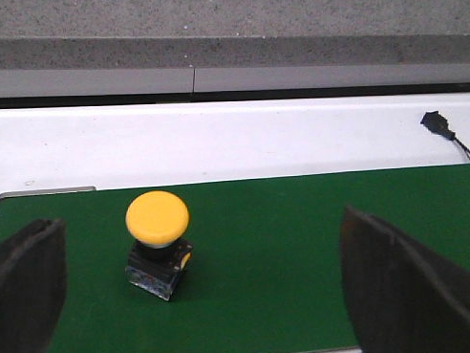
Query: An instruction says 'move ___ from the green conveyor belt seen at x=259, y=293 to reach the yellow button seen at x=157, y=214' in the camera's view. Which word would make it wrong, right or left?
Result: right
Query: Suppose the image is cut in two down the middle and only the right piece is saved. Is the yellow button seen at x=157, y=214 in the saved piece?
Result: no
